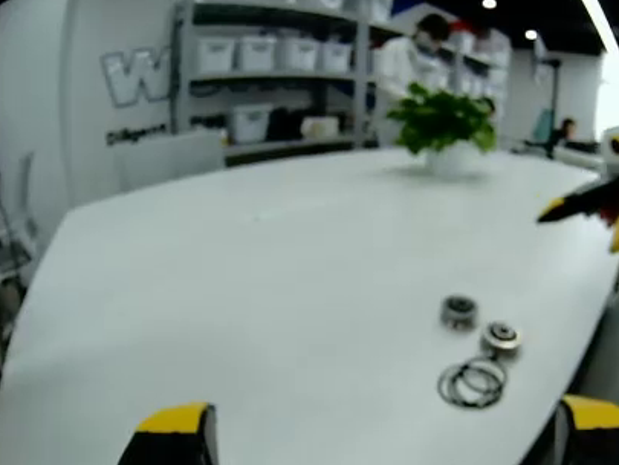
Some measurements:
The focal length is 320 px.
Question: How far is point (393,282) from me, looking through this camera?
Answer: About 39.7 centimetres from the camera.

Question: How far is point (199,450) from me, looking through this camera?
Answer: About 7.5 centimetres from the camera.

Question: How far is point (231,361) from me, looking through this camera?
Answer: About 28.6 centimetres from the camera.

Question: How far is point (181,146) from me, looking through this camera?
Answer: About 122.3 centimetres from the camera.

